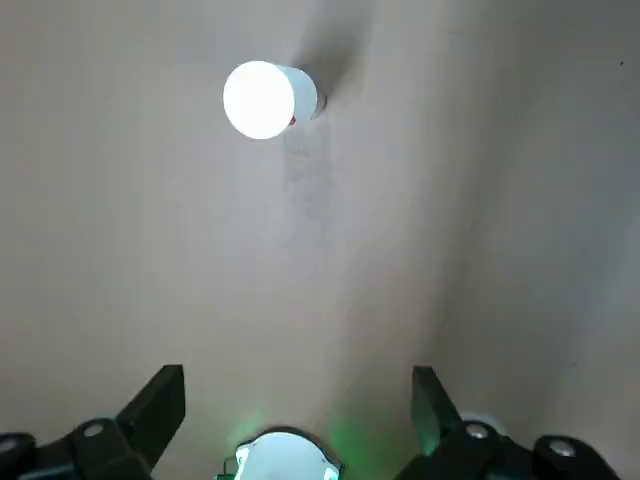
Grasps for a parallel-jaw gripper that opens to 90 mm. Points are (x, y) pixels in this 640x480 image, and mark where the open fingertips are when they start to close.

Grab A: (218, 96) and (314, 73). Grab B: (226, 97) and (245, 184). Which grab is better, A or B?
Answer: A

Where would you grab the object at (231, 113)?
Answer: [[261, 50], [275, 145]]

